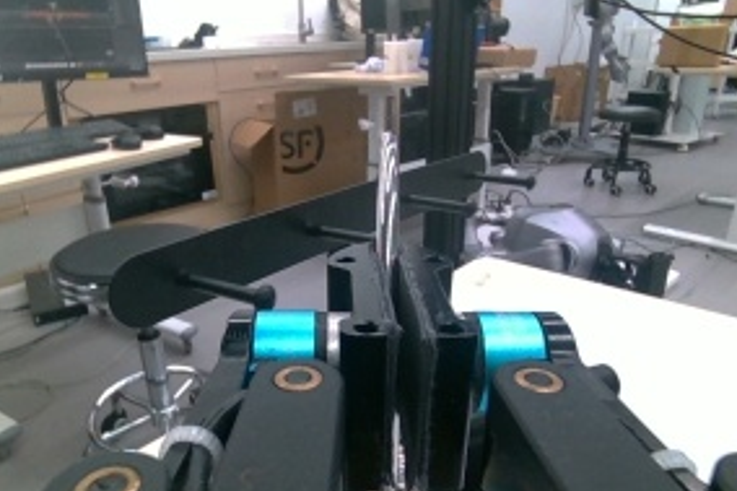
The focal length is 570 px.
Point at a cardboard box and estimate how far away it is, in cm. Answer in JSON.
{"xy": [681, 55], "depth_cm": 219.9}
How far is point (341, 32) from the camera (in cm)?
347.0
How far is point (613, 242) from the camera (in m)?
1.957
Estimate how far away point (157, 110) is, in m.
2.387
